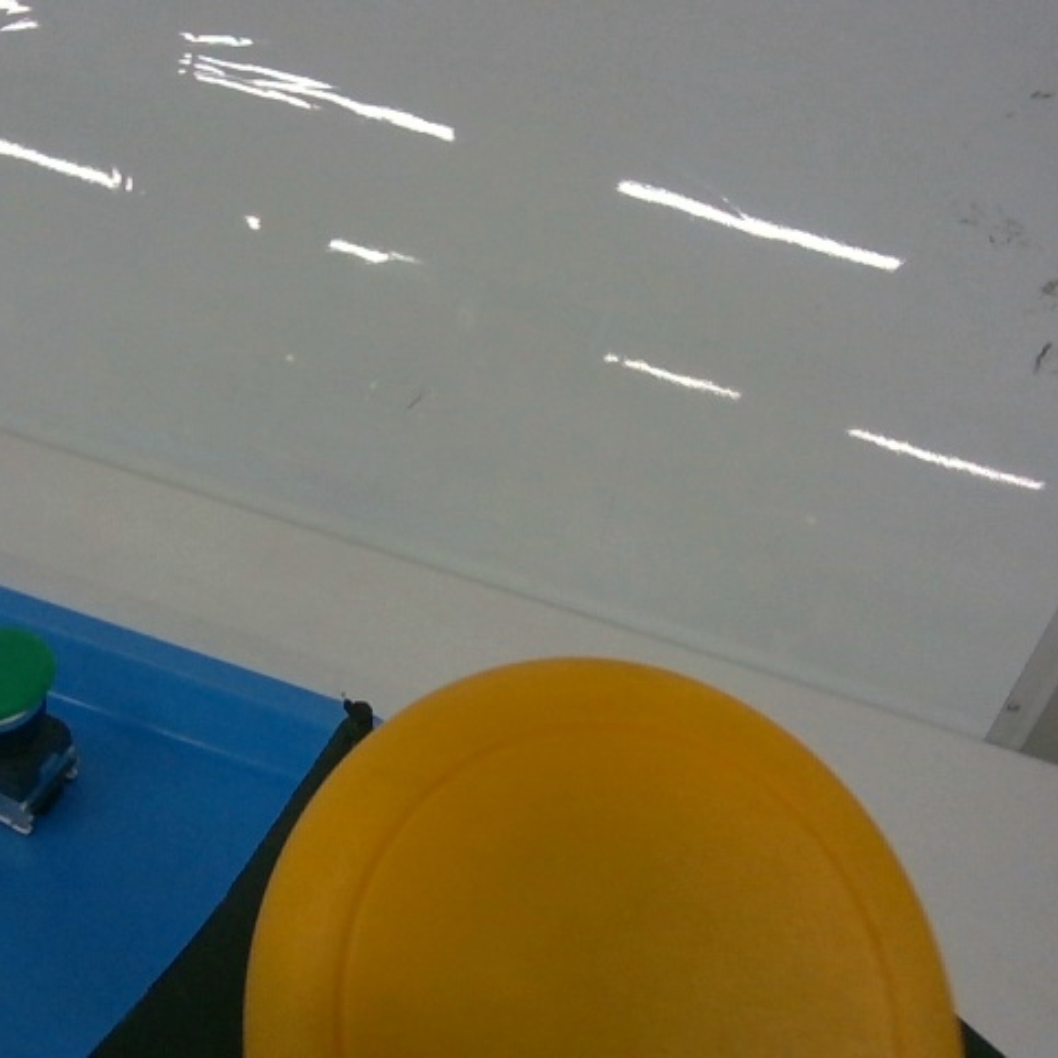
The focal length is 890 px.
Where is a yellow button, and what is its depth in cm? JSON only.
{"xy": [602, 871], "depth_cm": 6.5}
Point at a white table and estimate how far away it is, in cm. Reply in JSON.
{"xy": [426, 600], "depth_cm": 46.3}
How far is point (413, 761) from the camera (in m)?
0.071
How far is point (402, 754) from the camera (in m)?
0.071
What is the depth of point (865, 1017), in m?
0.060
